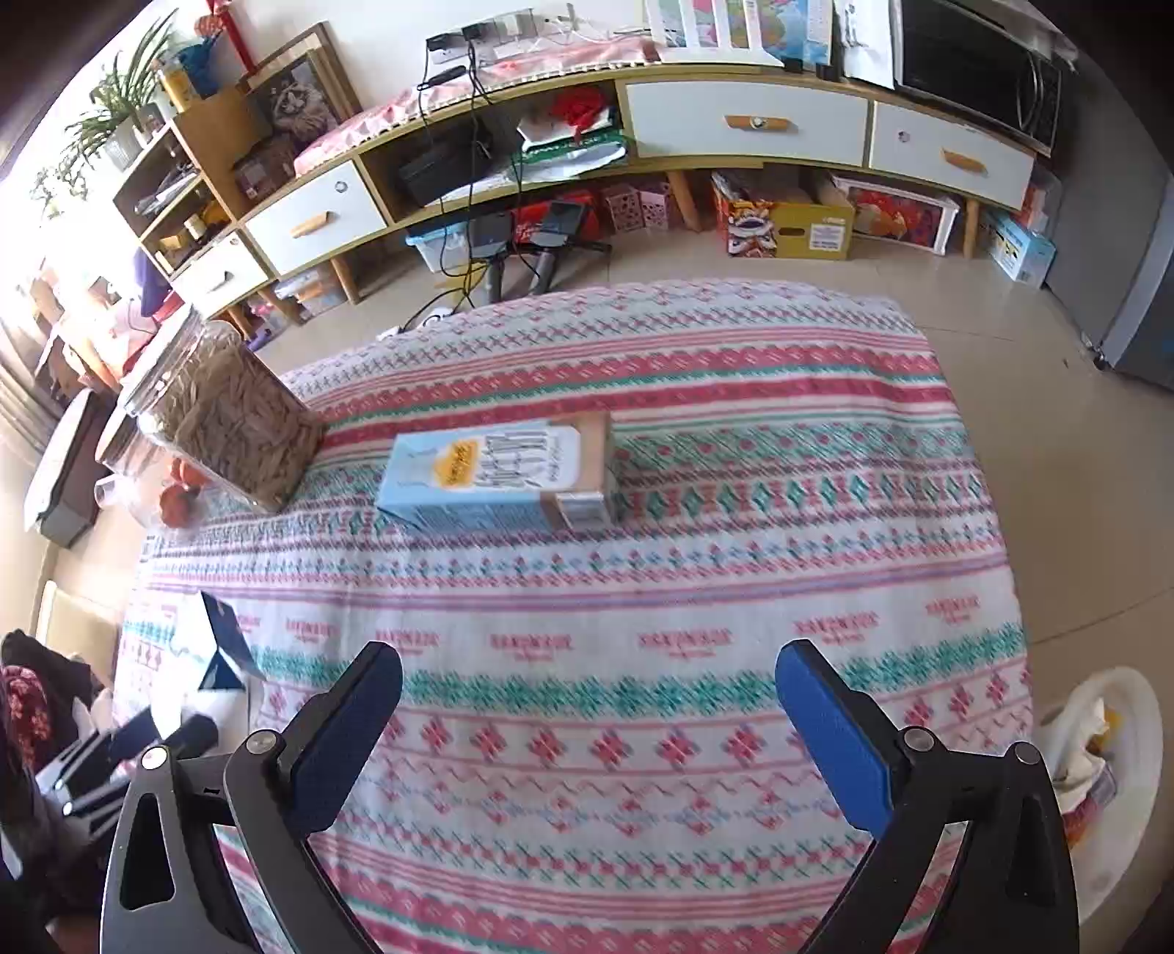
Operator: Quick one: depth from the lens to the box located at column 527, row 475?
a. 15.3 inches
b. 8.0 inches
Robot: b.
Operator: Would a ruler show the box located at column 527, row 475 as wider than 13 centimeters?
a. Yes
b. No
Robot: b.
